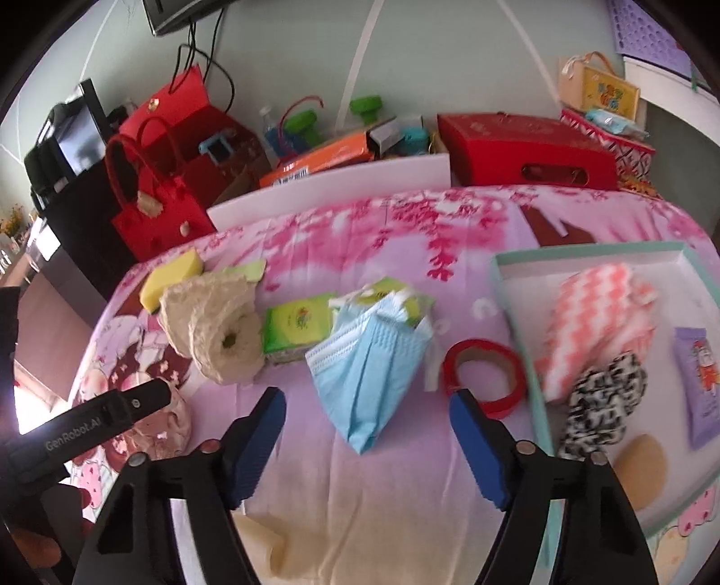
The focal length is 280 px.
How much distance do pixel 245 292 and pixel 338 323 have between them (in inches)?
3.56

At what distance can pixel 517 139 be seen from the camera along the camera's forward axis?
1.087ft

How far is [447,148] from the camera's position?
476 millimetres

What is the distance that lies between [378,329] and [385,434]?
7.8 centimetres

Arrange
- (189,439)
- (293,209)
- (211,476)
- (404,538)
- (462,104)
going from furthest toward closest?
1. (462,104)
2. (293,209)
3. (189,439)
4. (404,538)
5. (211,476)

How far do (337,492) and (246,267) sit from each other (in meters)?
0.26

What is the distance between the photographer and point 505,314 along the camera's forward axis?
197 mm

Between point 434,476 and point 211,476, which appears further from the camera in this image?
point 434,476

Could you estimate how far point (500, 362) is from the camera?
17.0 cm

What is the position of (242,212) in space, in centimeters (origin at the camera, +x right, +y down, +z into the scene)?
(-20.4, -17.4, 40.4)

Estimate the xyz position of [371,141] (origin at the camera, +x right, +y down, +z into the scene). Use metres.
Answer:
(0.010, -0.251, 0.338)

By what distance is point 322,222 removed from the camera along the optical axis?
1.098ft

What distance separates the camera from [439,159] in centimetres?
32.8

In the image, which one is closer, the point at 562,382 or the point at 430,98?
the point at 562,382

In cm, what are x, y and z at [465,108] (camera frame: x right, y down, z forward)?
(23.8, -49.3, 48.4)

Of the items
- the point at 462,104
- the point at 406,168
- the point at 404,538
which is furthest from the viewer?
the point at 462,104

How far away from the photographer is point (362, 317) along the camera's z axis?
148 millimetres

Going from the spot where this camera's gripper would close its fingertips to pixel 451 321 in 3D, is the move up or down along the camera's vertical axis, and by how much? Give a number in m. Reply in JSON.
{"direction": "up", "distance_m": 0.034}

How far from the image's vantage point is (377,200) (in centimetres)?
34.8

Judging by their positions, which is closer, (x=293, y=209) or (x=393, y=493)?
(x=393, y=493)

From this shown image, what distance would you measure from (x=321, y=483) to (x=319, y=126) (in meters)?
0.69

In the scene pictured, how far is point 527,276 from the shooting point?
0.20 m

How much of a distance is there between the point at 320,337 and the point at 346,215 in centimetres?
19.7

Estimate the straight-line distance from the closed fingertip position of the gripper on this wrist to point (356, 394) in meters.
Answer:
0.01

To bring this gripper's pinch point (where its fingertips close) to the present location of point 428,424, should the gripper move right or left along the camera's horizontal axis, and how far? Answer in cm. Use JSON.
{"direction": "right", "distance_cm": 3.8}

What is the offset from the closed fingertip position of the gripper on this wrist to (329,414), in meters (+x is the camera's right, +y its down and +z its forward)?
(-0.023, 0.023, 0.032)
